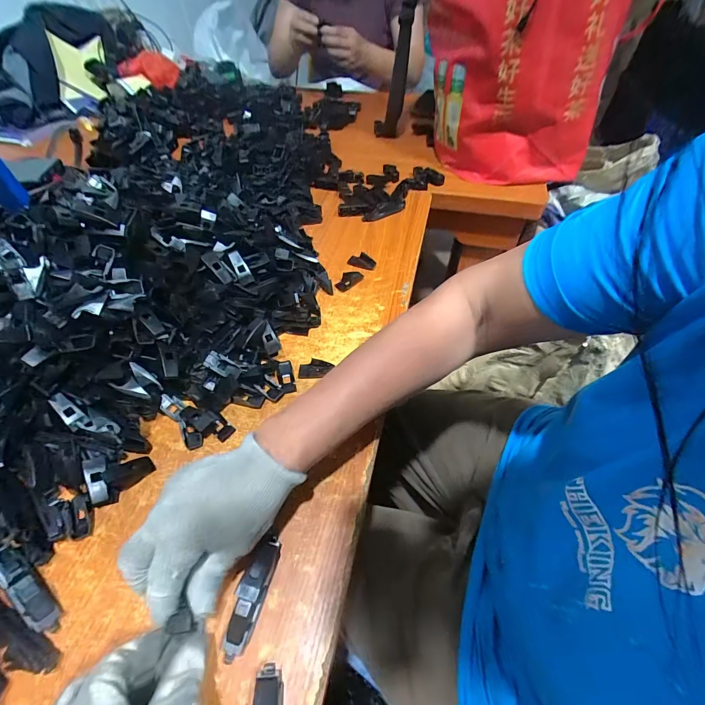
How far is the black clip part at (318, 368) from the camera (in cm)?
41.3
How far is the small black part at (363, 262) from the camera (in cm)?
51.9
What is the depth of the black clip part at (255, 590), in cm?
27.5
